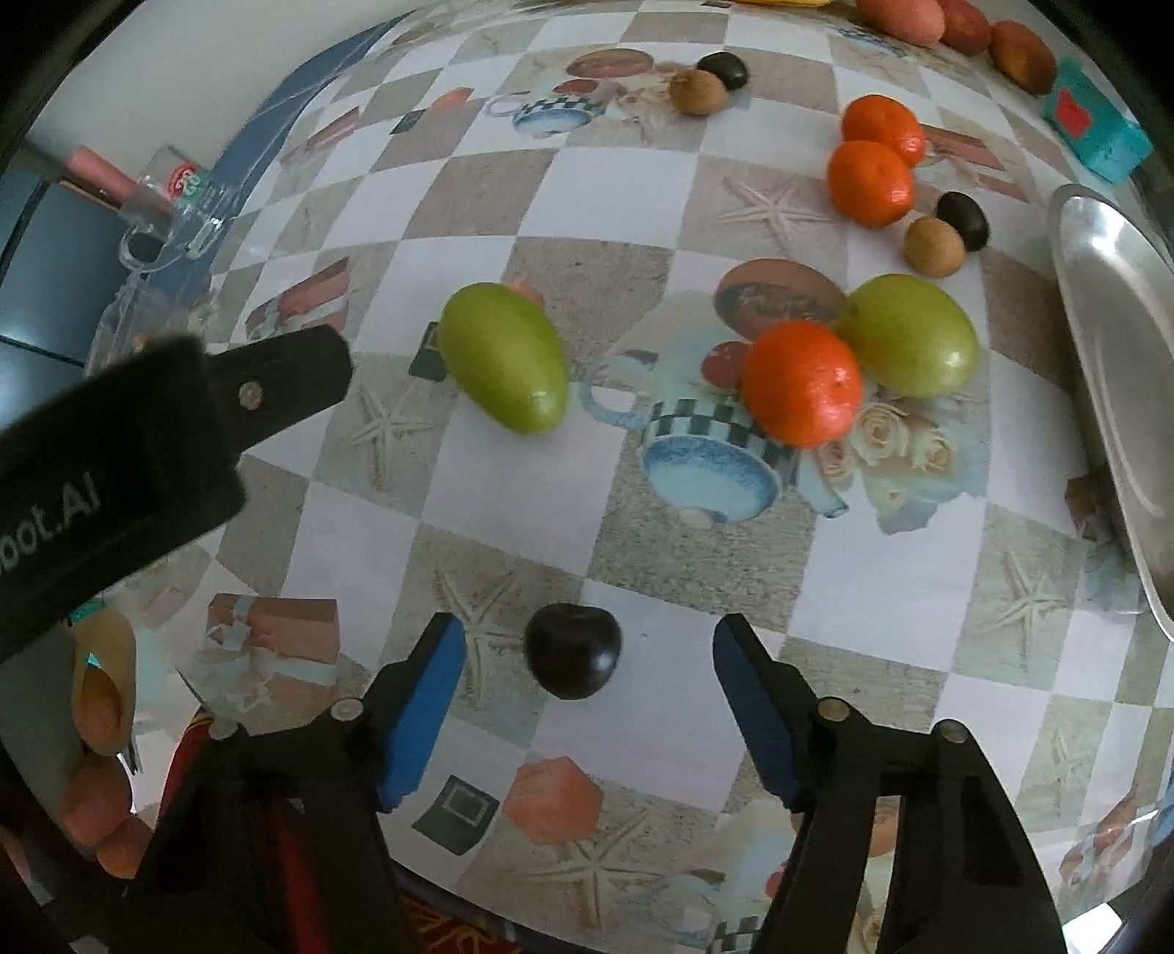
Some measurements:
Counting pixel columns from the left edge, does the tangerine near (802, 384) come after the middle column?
yes

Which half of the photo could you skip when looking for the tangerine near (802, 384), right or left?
left

